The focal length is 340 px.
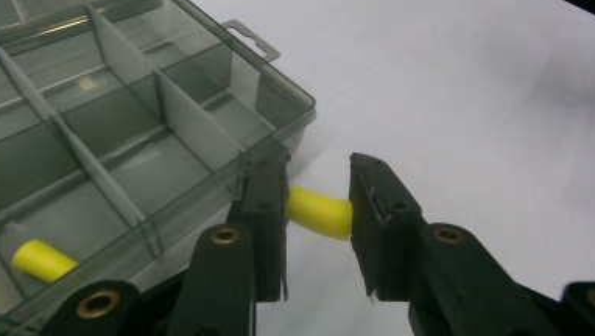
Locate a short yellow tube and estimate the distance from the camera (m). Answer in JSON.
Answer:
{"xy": [318, 213], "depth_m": 0.092}

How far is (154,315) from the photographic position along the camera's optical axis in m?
0.06

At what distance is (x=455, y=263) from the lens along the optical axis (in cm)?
6.3

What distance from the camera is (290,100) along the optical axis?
18.0 centimetres

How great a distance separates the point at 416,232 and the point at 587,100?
0.33 metres

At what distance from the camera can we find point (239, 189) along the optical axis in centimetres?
16.0

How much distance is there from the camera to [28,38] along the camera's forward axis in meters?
0.16

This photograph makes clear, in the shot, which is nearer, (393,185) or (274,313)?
(393,185)

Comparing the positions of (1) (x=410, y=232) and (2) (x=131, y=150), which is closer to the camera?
(1) (x=410, y=232)

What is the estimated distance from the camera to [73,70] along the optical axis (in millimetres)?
198

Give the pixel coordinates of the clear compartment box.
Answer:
(111, 122)

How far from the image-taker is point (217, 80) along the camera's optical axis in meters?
0.20

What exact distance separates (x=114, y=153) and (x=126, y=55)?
0.172ft

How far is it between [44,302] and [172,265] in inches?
2.16

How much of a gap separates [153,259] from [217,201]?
3.8 cm

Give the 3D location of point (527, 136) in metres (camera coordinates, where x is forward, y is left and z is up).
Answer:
(0.256, -0.171, 0.024)

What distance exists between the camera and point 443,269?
2.44 inches

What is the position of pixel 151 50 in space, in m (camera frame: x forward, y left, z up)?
(0.222, 0.098, 0.079)

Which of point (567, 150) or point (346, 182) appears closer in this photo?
point (346, 182)
